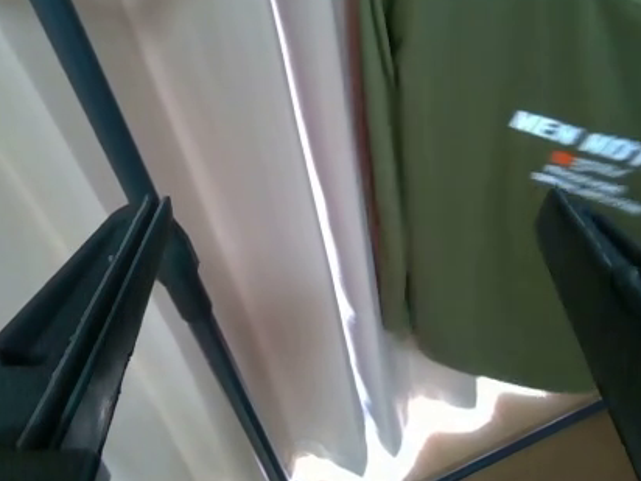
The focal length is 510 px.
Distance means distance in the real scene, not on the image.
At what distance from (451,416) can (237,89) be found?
0.845 metres

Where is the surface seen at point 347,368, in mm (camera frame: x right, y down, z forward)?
(39, 187, 748)

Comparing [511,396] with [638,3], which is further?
[511,396]

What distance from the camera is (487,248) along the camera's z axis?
564mm

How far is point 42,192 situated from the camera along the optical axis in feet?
1.484

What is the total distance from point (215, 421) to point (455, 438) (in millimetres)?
516

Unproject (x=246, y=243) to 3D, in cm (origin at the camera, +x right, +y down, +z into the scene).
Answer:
(-8.6, 0.3, 58.2)

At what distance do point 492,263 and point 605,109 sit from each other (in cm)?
22.4

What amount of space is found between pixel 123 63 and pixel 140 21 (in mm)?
39

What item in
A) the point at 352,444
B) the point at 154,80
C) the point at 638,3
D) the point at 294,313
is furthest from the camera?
the point at 352,444

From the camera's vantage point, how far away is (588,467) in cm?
94.0

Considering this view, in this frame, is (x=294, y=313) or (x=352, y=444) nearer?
(x=294, y=313)

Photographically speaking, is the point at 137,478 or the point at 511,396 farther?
the point at 511,396

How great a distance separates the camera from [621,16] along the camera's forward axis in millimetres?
346

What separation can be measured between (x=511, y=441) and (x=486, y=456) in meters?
0.062

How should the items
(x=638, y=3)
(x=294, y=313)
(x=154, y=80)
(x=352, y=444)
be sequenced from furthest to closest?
(x=352, y=444)
(x=294, y=313)
(x=154, y=80)
(x=638, y=3)

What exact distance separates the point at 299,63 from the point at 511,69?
0.178 m

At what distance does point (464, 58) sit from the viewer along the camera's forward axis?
434mm

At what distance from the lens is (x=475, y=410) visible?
1.045m

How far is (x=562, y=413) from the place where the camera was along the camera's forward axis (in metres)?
1.014

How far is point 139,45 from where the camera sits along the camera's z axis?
1.401ft

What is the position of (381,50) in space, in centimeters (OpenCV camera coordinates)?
(5.1, -16.1, 42.5)

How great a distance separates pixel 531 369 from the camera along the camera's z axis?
0.665 m
